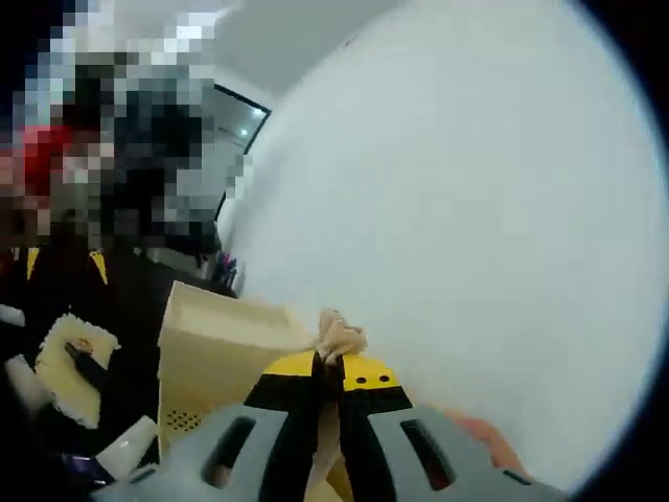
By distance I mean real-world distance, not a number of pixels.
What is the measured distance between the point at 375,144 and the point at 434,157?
0.498 ft

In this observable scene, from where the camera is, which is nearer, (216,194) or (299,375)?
(299,375)

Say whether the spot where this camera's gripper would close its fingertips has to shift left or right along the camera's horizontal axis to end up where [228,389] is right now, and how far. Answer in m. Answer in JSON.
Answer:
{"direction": "left", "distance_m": 0.147}

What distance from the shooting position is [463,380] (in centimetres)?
14.8

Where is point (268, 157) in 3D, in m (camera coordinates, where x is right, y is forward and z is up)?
(-0.375, 1.170, 0.542)

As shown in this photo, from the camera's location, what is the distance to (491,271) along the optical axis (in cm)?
16.6

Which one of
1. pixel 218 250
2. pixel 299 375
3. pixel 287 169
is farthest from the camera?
pixel 218 250

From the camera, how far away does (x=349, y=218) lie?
1.205 ft

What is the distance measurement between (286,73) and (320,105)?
161.4 cm

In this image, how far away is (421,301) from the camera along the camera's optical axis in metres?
0.22

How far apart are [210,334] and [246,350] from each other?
0.156ft

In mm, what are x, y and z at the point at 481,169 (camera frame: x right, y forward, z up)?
(172, 201, 93)

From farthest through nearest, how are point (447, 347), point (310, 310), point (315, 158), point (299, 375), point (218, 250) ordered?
1. point (218, 250)
2. point (315, 158)
3. point (310, 310)
4. point (447, 347)
5. point (299, 375)

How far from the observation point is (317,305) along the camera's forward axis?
1.155ft

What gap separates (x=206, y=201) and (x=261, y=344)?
251.1 centimetres

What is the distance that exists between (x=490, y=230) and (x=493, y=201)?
34mm

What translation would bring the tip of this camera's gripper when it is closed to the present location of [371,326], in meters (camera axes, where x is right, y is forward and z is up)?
(0.036, 0.129, -0.038)

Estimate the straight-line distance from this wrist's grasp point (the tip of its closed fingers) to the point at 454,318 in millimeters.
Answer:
118

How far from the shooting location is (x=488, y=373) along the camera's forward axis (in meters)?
0.13

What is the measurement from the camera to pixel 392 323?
0.23 metres

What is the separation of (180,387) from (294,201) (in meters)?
0.51

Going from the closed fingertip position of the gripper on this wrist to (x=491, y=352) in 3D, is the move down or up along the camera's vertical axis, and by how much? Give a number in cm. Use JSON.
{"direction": "down", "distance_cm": 3.3}

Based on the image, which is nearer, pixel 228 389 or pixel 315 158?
pixel 228 389

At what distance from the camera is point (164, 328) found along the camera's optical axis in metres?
0.18

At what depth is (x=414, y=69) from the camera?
1.208 feet

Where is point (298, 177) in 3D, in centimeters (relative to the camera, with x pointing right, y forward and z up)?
(-10.3, 63.5, 22.0)
